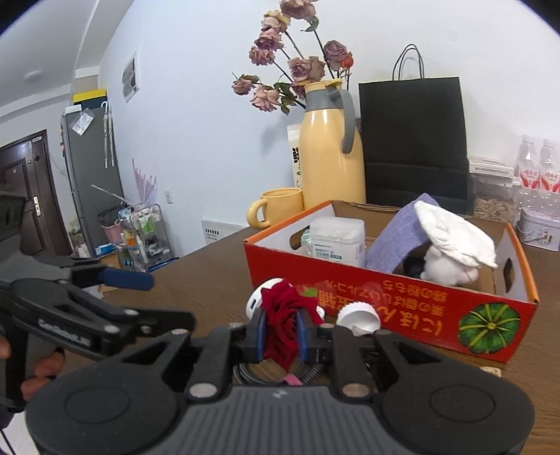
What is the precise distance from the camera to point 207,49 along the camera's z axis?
0.89 metres

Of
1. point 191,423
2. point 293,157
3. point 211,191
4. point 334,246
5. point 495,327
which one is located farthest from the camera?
point 211,191

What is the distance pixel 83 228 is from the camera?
2.09 meters

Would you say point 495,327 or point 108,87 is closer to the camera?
point 495,327

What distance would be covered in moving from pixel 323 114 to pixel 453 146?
28.0 centimetres

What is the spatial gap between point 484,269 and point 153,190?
6.472 ft

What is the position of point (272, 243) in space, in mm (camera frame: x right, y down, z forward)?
(-12, -13, 360)

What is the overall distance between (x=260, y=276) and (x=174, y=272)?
0.20 m

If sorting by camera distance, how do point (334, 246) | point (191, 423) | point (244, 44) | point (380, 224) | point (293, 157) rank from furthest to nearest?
point (244, 44), point (293, 157), point (380, 224), point (334, 246), point (191, 423)

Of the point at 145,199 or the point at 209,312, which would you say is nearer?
the point at 209,312

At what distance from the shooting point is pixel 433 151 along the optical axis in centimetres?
45.5

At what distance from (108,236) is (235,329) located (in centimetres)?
257.1

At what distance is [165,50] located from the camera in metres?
1.06

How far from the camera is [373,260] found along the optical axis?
33.2 cm

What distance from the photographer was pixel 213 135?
1.08 meters

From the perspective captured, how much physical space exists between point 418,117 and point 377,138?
4.56 inches

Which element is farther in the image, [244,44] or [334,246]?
[244,44]

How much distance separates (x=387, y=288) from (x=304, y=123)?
1.357 feet

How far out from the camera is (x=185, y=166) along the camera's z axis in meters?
1.32

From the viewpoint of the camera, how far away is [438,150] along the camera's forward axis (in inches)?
17.53

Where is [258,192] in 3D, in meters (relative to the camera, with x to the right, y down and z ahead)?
(-0.090, -0.242, 1.024)

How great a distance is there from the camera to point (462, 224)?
0.24 m

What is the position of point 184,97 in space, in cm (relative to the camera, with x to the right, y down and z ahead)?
(-50.3, -81.1, 111.4)
